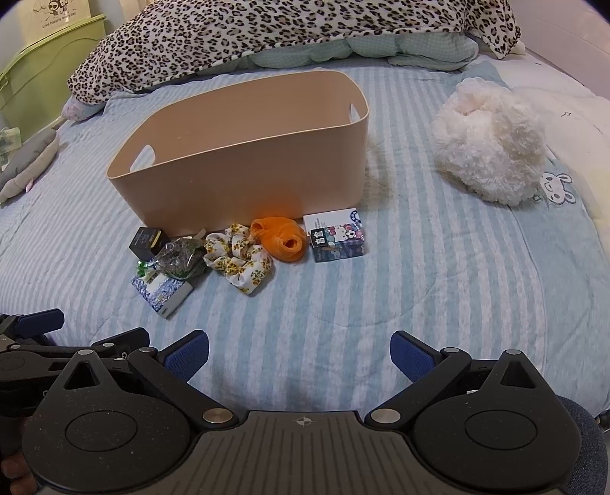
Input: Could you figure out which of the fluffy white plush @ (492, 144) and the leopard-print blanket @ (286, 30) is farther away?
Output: leopard-print blanket
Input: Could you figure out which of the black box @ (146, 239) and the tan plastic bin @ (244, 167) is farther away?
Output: black box
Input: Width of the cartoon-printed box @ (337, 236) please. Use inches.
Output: 1.2
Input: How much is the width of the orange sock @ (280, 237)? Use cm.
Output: 4.0
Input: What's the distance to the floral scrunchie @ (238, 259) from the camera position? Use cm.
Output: 26.7
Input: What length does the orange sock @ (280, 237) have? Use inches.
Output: 2.3
